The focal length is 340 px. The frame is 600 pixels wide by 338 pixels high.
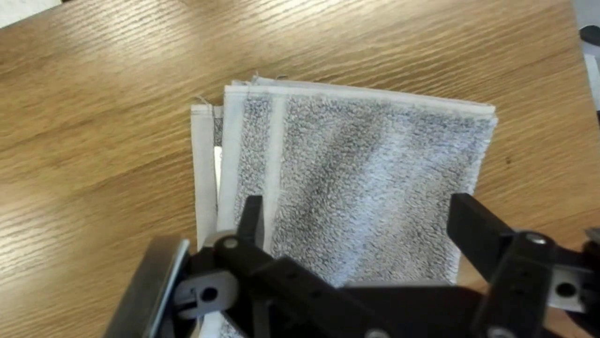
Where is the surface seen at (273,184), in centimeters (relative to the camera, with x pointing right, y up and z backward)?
(-1.9, -0.9, -23.3)

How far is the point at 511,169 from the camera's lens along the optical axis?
24.7cm

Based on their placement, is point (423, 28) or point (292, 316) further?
point (423, 28)

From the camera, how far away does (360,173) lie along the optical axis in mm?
234

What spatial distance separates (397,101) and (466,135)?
0.180 feet

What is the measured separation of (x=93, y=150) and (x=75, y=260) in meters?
0.080

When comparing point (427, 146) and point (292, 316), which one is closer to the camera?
point (292, 316)

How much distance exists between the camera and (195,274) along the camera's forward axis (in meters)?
0.103

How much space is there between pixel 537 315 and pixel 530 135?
0.691 feet

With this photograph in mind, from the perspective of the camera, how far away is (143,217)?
0.782 feet

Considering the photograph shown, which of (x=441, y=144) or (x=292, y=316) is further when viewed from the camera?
(x=441, y=144)

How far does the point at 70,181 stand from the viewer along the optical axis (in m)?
0.231

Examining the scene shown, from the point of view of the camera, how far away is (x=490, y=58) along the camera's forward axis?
23.2 centimetres

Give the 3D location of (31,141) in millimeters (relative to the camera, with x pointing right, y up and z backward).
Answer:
(-176, 19, -225)

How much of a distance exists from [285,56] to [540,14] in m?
0.172

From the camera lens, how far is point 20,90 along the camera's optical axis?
0.219m

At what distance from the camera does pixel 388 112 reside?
228 mm

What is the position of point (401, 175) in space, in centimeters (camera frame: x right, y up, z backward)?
(6.9, -0.4, -23.9)

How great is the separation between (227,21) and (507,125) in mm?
203

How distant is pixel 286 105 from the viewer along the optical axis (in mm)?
223

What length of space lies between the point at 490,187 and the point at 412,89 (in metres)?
0.092
